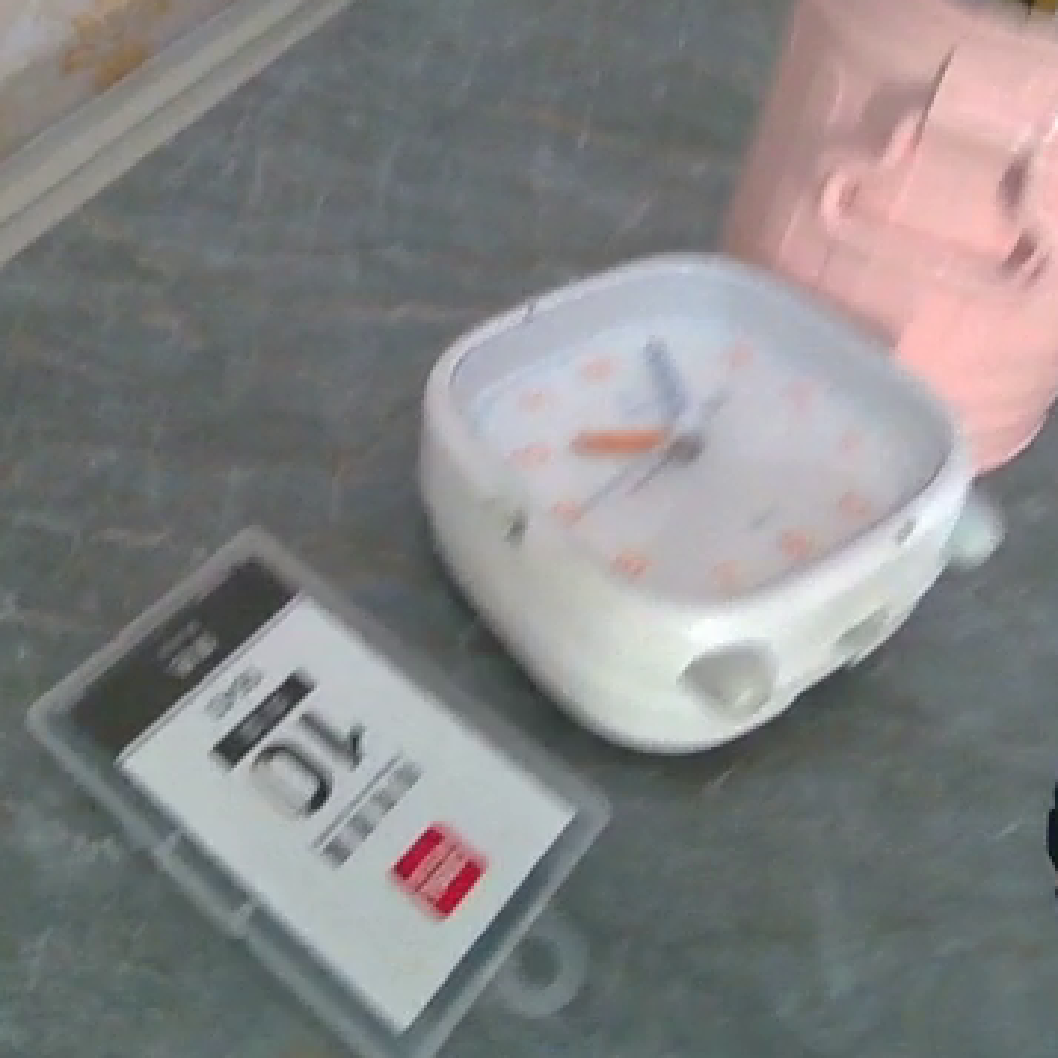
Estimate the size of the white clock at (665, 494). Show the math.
True size: about 9.7 cm
Edge pixels: (480, 616), (887, 349)
Size in the image = sqrt((887 - 480)^2 + (616 - 349)^2) = 487 px
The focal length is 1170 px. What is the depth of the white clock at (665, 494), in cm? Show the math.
Depth = focal length * true size / size in the image = 1170 * 9.7 / 487 = 23.3 cm
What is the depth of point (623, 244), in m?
0.321
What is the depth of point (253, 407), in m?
0.269
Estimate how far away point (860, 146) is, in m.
0.223
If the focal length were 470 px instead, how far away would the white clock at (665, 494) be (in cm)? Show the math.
Depth = focal length * true size / size in the image = 470 * 9.7 / 487 = 9.4 cm
